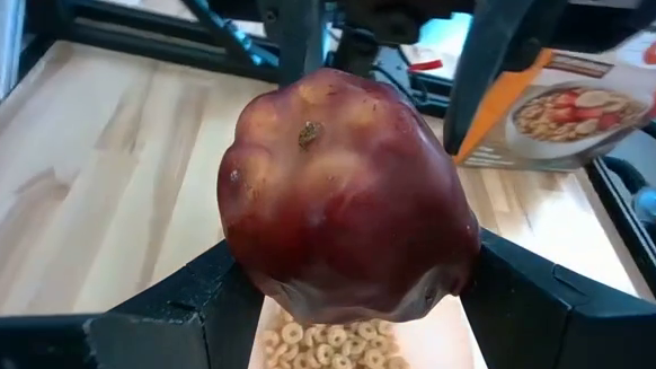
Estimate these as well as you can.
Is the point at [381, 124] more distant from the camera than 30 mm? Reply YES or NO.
YES
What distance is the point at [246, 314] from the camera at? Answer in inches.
From the viewpoint of this photo, the point at [246, 314] is 3.3 in away.
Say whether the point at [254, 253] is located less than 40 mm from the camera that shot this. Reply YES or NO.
NO
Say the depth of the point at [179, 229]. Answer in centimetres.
In camera coordinates, the point at [179, 229] has a depth of 32.9 cm.
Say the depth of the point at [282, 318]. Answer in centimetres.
The distance between the lens and the point at [282, 318] is 28.3 cm.
